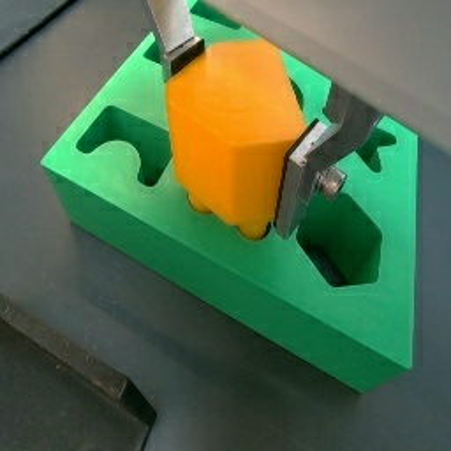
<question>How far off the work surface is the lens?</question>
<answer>18.4cm</answer>
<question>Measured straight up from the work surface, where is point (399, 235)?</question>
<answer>5.0cm</answer>
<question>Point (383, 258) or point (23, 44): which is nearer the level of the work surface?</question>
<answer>point (23, 44)</answer>
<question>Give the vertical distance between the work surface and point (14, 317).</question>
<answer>5.4cm</answer>
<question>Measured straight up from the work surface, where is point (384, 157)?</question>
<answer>5.1cm</answer>
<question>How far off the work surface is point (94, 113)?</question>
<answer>5.1cm</answer>
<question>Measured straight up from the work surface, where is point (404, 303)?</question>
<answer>5.0cm</answer>
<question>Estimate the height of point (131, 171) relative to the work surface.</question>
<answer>5.0cm</answer>
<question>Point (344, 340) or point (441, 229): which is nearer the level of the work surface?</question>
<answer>point (441, 229)</answer>
